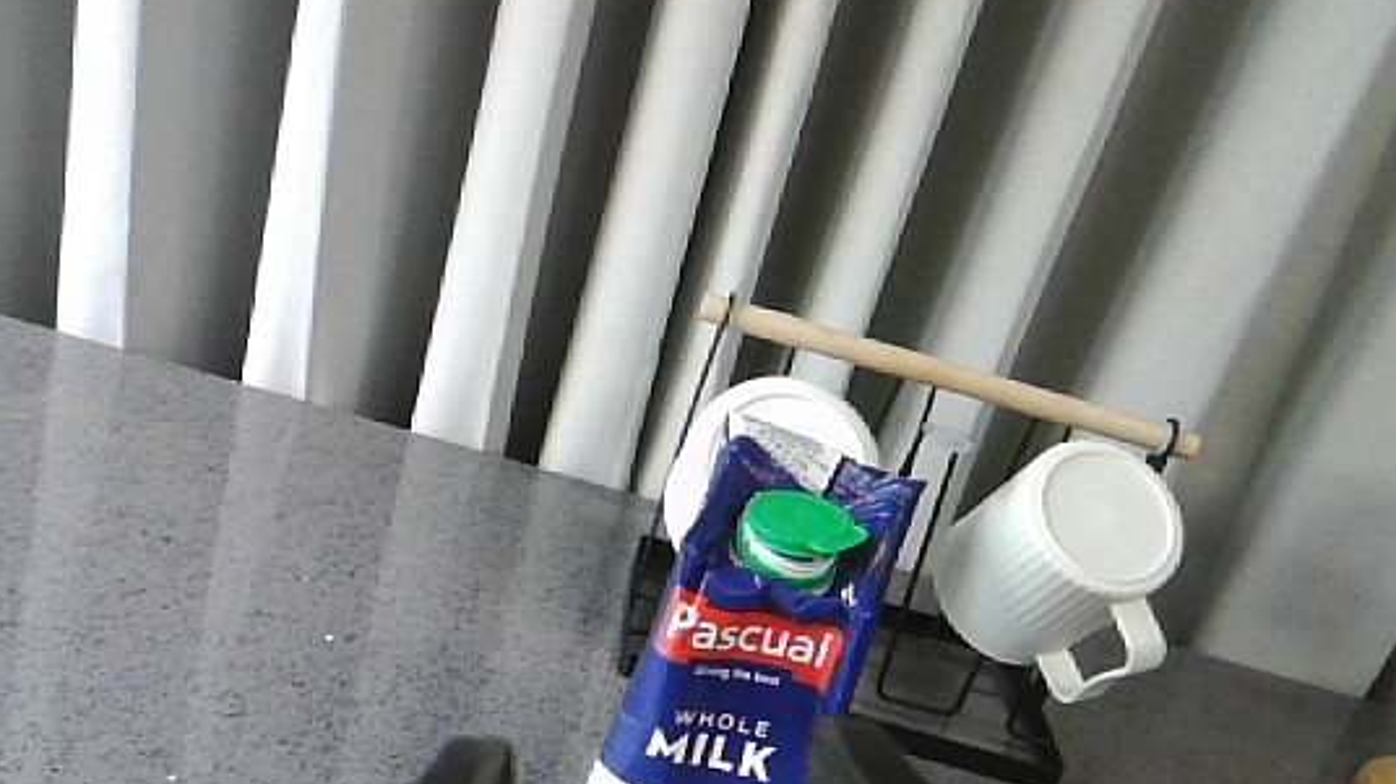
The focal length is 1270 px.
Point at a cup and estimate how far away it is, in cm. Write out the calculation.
Location: (1061, 558)
Edges: (985, 652), (1173, 500)
Span in the image = sqrt((1173 - 985)**2 + (652 - 500)**2) = 242 px
Actual span ~ 11.5 cm
Depth = focal length * actual span / span in the image = 1270 * 11.5 / 242 = 60.4 cm
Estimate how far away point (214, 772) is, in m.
0.48
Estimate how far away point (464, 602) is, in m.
0.64
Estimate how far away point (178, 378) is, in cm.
76.8
